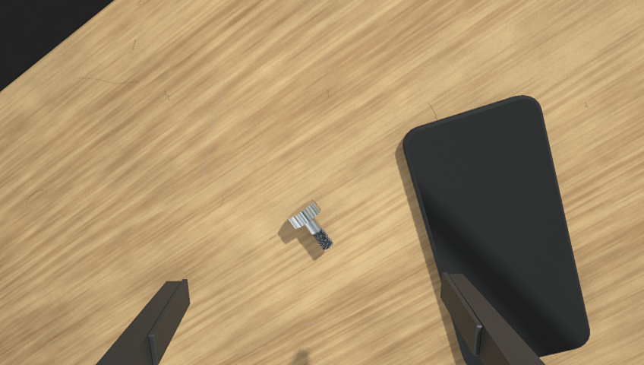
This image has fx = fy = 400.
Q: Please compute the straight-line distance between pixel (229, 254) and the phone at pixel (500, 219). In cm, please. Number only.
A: 16.6
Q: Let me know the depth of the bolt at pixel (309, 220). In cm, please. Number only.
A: 22.7
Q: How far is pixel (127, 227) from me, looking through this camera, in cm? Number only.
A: 25.6
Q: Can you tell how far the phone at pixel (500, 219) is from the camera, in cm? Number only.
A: 23.0
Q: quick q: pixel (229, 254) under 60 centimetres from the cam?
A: yes
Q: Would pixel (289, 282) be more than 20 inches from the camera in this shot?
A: no
